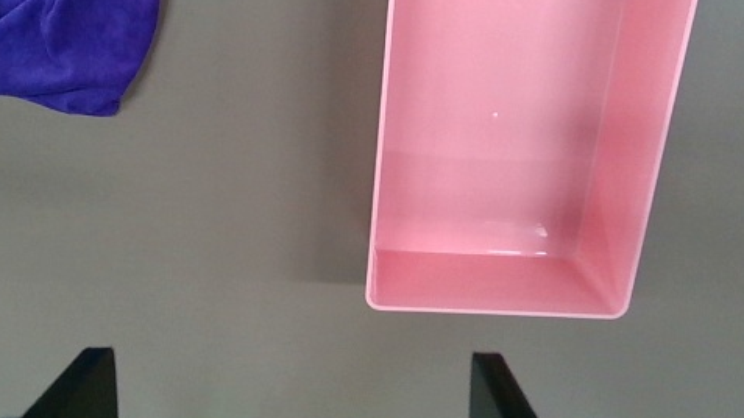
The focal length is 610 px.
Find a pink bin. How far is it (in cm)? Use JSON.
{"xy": [534, 56], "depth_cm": 57.5}
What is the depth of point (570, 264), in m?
0.629
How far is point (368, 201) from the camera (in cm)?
61.8
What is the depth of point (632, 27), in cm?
55.1
